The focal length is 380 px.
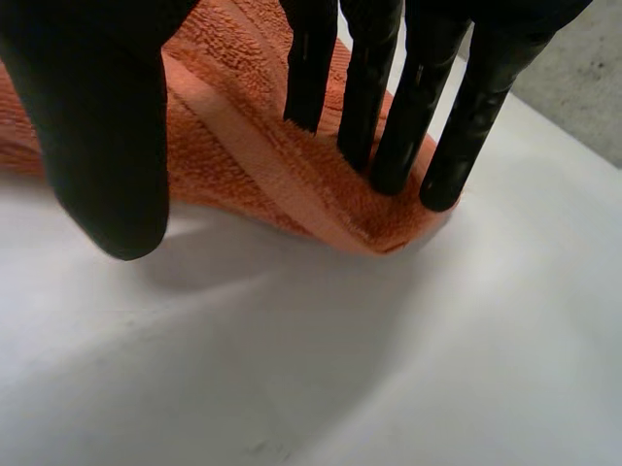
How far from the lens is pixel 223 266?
0.441 feet

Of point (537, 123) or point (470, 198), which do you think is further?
point (537, 123)

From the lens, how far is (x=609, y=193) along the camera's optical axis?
0.37 meters

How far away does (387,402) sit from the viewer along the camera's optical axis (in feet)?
0.40

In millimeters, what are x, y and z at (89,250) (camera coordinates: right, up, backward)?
(-68, -7, -119)

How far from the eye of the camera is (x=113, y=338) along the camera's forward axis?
0.342ft

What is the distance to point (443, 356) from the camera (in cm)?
14.4

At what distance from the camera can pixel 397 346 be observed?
5.47 inches

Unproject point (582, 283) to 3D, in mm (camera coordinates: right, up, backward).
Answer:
(160, -32, -221)

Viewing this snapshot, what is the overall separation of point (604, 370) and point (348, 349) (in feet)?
0.43

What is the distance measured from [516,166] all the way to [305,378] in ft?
0.92

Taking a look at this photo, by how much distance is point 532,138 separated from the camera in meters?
0.40

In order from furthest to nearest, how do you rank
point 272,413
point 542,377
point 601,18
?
point 601,18, point 542,377, point 272,413

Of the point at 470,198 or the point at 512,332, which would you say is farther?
the point at 470,198

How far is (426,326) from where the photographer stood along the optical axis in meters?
0.15

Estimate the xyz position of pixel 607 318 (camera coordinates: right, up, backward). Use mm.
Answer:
(162, -48, -205)

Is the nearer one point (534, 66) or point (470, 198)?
point (470, 198)

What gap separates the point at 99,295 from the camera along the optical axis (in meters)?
0.11

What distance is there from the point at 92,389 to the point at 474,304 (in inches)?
5.88

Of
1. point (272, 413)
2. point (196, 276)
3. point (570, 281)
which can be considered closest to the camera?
point (272, 413)

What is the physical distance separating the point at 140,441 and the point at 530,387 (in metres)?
0.14

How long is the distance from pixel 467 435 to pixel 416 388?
0.02 meters

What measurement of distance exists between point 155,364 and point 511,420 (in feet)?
0.40
